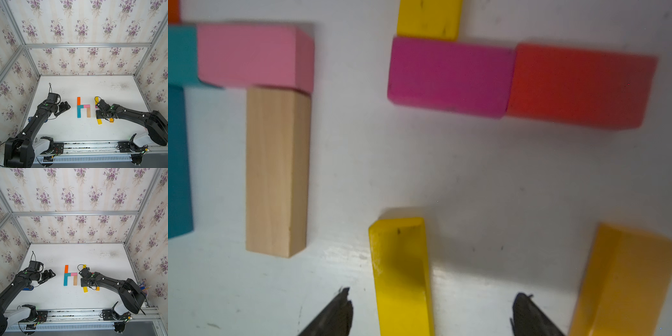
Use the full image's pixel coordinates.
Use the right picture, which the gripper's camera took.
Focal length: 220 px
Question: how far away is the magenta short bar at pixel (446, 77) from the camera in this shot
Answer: approximately 107 millimetres

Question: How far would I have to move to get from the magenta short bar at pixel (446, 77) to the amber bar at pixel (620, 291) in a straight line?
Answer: approximately 131 millimetres

